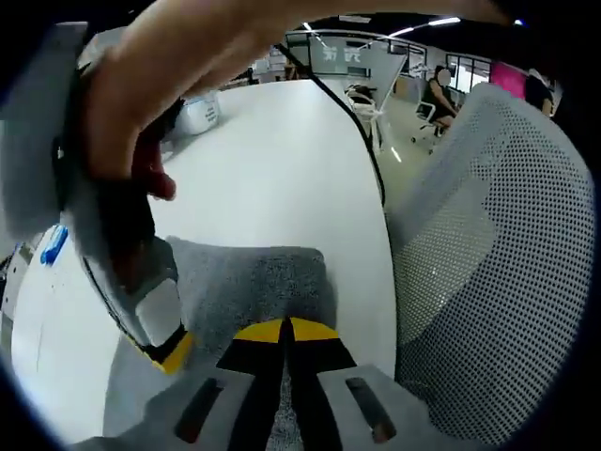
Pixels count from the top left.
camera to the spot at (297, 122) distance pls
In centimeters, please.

43.7 centimeters

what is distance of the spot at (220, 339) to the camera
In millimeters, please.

125 millimeters

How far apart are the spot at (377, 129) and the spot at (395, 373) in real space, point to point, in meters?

0.951 meters

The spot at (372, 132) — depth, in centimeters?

80.1 centimeters

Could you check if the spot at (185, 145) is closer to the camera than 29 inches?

yes

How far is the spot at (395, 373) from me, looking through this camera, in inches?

4.4 inches

